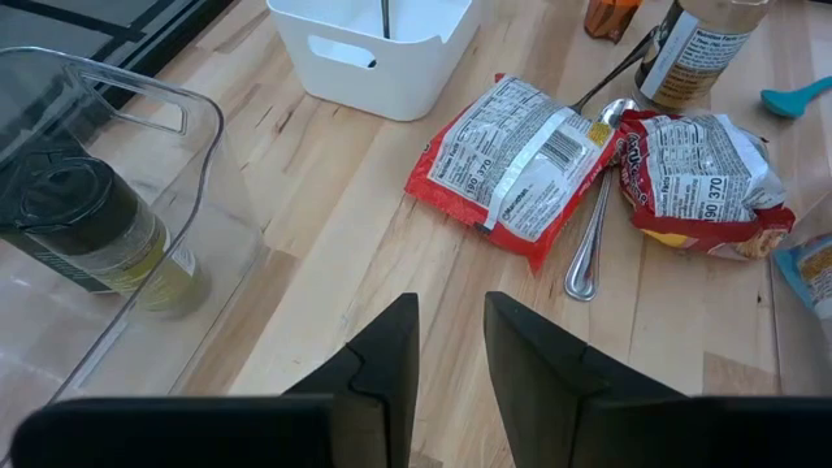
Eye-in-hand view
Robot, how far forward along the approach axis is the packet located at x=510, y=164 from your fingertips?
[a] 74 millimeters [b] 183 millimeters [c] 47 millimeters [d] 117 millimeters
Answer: b
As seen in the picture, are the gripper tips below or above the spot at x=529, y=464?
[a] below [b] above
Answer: b
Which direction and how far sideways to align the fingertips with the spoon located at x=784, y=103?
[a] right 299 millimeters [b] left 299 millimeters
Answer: a
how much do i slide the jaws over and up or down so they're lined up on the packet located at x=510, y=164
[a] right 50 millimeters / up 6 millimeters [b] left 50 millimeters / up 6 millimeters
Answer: a
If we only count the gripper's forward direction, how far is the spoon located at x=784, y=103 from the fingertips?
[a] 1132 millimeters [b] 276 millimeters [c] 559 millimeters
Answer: b
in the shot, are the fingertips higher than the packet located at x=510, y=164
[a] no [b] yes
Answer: a
